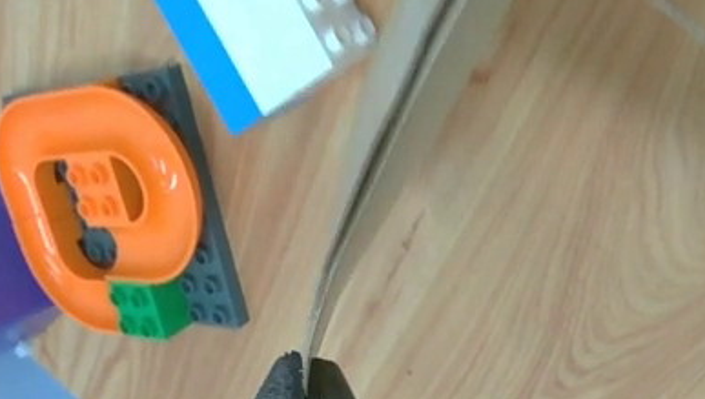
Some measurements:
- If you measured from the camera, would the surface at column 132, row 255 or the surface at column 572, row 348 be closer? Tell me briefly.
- the surface at column 572, row 348
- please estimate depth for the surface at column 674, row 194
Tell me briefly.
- Around 10.2 inches.
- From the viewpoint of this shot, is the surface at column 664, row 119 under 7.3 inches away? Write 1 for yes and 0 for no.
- 0
